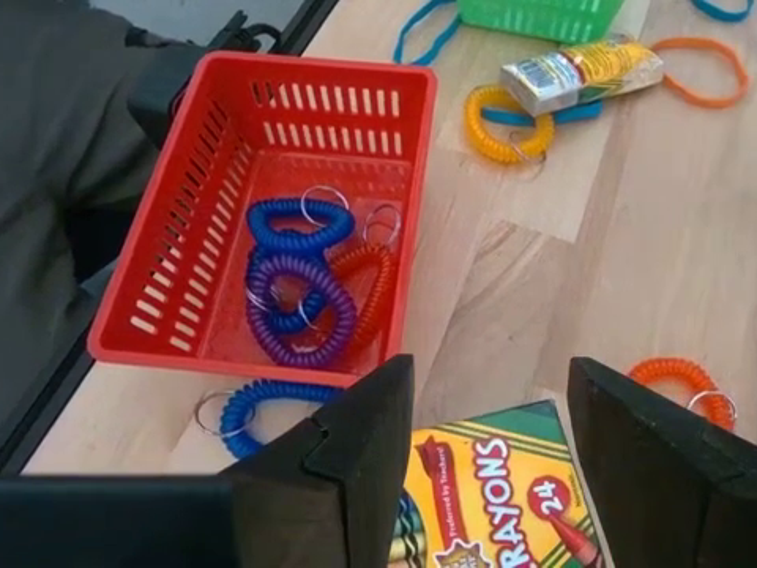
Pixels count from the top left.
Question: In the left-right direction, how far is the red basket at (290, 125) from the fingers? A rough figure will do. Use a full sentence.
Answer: Taken left-right from the claw, the red basket is located 10 cm to the left.

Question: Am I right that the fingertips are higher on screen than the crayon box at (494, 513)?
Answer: Yes.

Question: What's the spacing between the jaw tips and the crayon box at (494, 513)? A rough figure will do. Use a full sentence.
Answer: The gap between the jaw tips and the crayon box is about 11 cm.

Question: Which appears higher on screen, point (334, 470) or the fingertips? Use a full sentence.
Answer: The fingertips are higher in the 2D image.

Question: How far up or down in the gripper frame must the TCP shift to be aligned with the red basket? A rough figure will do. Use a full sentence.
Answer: In the gripper frame, the red basket's up/down displacement from the approach line is 4 cm up.

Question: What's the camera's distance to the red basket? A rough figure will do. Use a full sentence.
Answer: The z-distance from the camera to the red basket is 27 cm.

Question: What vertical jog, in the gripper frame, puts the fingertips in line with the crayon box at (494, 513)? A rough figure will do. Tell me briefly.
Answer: The gripper should go 9 cm down.

